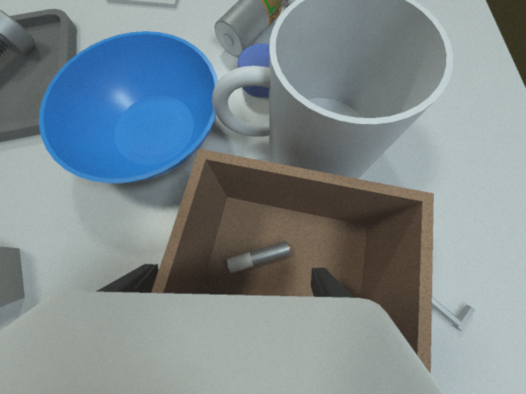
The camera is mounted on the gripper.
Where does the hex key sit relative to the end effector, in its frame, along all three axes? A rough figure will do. Move 0.14 m right, 0.04 m down and 0.02 m forward.
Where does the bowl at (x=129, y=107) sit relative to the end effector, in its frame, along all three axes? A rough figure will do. Move 0.10 m left, 0.10 m up and 0.10 m forward.
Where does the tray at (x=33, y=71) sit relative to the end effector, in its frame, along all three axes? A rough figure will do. Move 0.21 m left, 0.14 m up and 0.13 m forward.
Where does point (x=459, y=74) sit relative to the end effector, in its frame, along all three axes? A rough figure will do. Move 0.20 m right, 0.13 m up and 0.12 m forward.
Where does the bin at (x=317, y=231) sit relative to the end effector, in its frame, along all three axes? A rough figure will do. Move 0.06 m right, 0.01 m up and 0.05 m forward.
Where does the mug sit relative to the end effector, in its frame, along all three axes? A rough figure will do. Move 0.08 m right, 0.12 m up and 0.08 m forward.
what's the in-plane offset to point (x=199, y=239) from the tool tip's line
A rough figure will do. You'd go 0.02 m left and 0.02 m up.
